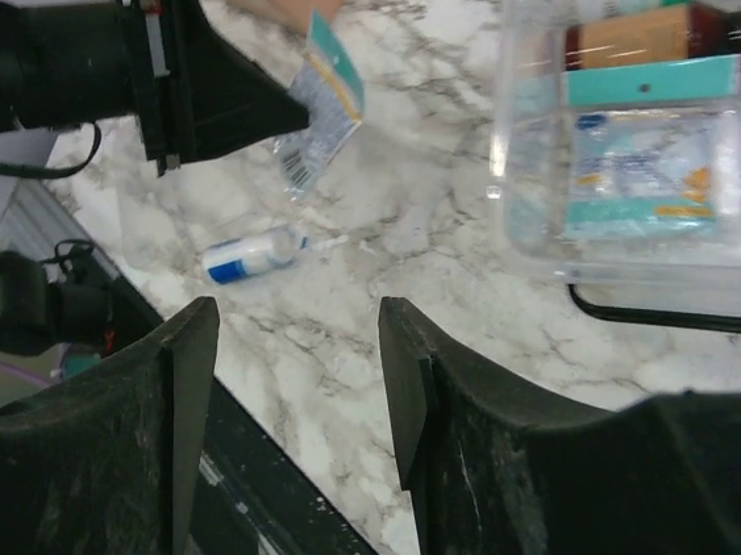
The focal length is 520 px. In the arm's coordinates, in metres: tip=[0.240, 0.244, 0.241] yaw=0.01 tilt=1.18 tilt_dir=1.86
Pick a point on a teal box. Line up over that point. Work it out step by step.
Teal box: at (707, 78)
Spot straight below the gripper: (504, 329)
Error right in the image ≈ 0.121 m
Error up in the image ≈ 0.119 m
Image right, in the arm's axes = (cos(yaw), sin(yaw)) = (cos(0.01), sin(0.01)) = (1.000, 0.010)
Image up, in the arm's axes = (-sin(yaw), cos(yaw)) = (-0.010, 1.000)
Move = error right · image right + error up · image up = 0.121 · (1.000, 0.010) + 0.119 · (-0.010, 1.000) = (0.120, 0.120) m
Goal = tip + move = (0.240, 0.244) + (0.120, 0.120) = (0.360, 0.364) m
Distance to move = √(0.120² + 0.120²) = 0.170 m
Already lined up (within 0.02 m)? 0.170 ≥ 0.02, so no
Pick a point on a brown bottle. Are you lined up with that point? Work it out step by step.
Brown bottle: at (681, 32)
Spot straight below the gripper: (504, 329)
Error right in the image ≈ 0.113 m
Error up in the image ≈ 0.143 m
Image right, in the arm's axes = (cos(yaw), sin(yaw)) = (cos(0.01), sin(0.01)) = (1.000, 0.010)
Image up, in the arm's axes = (-sin(yaw), cos(yaw)) = (-0.010, 1.000)
Move = error right · image right + error up · image up = 0.113 · (1.000, 0.010) + 0.143 · (-0.010, 1.000) = (0.112, 0.144) m
Goal = tip + move = (0.240, 0.244) + (0.112, 0.144) = (0.352, 0.388) m
Distance to move = √(0.112² + 0.144²) = 0.182 m
Lined up (within 0.02 m)? 0.182 ≥ 0.02, so no
